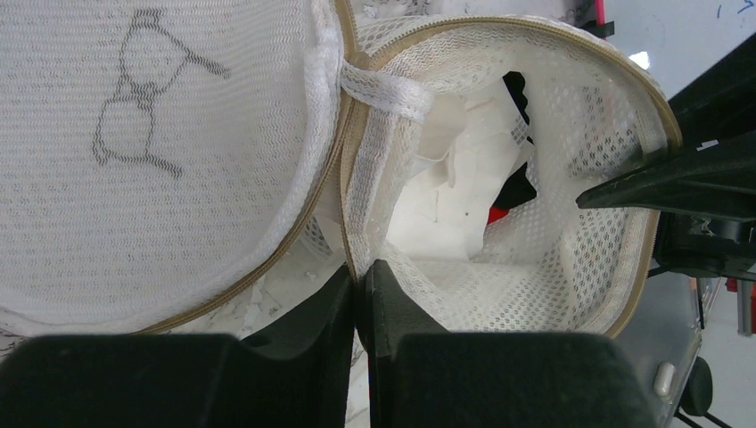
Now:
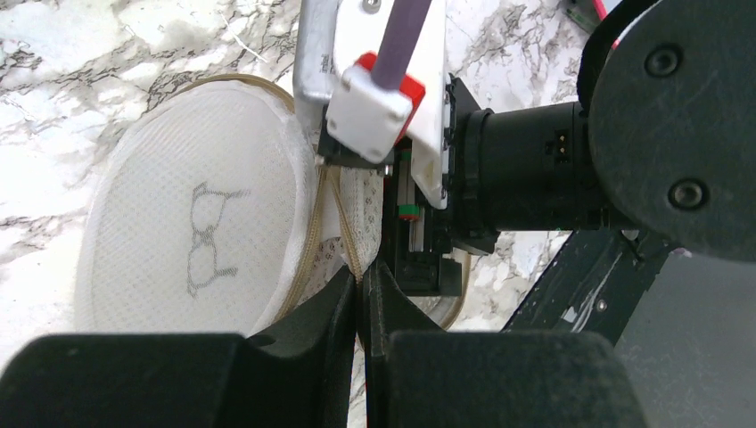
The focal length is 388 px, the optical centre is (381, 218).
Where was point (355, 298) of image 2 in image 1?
on the gripper
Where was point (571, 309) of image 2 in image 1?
hidden
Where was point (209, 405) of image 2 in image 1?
on the gripper
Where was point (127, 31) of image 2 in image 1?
out of view
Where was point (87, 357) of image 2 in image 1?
on the gripper
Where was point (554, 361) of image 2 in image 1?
on the gripper
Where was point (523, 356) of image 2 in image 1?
on the gripper
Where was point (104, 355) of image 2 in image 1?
on the gripper
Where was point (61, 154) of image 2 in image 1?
out of view
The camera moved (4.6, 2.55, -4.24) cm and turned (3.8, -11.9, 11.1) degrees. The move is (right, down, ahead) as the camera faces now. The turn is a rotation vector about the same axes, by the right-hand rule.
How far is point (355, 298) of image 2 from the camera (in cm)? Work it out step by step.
Same point in image 1: it moves with the camera, so can't triangulate
Estimated depth ≈ 11.0 cm
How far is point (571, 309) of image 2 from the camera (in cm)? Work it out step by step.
Same point in image 1: hidden, so can't triangulate
Estimated depth ≈ 38.2 cm
